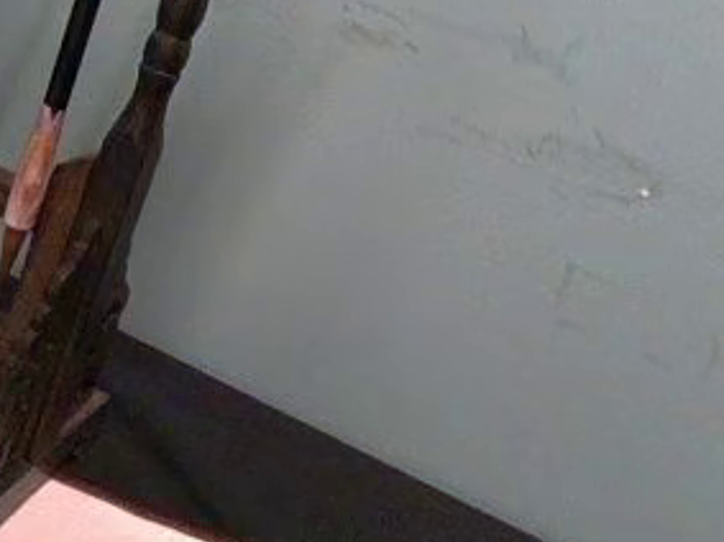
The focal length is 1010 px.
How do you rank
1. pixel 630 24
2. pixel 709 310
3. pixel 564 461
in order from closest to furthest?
pixel 630 24, pixel 709 310, pixel 564 461

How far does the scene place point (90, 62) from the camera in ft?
1.342

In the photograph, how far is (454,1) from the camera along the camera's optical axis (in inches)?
14.85

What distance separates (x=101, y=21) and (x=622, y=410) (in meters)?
0.262

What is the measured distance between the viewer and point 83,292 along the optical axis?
28.7cm

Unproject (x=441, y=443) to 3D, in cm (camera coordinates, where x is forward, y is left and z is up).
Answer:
(43.1, -3.2, -7.3)

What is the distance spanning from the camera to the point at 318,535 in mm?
373

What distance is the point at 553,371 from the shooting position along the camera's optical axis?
413 mm

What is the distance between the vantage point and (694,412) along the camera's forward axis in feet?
1.338

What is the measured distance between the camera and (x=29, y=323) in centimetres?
28.2

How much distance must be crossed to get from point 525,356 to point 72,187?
8.09 inches

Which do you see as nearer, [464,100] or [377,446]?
[464,100]

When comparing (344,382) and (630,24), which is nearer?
(630,24)

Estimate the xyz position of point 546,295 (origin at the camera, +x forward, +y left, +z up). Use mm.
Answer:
(404, -71, -10)

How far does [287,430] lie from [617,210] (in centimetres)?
15.9

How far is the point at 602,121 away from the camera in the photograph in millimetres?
381

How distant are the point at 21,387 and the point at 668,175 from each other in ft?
0.795

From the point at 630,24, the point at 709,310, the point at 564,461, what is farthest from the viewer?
the point at 564,461

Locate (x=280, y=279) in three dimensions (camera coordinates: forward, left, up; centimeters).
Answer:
(42.2, 3.5, -0.4)

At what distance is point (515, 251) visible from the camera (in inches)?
15.81

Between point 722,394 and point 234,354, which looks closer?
point 722,394

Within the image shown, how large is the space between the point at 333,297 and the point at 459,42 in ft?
0.376

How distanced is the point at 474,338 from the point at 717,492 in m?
0.113
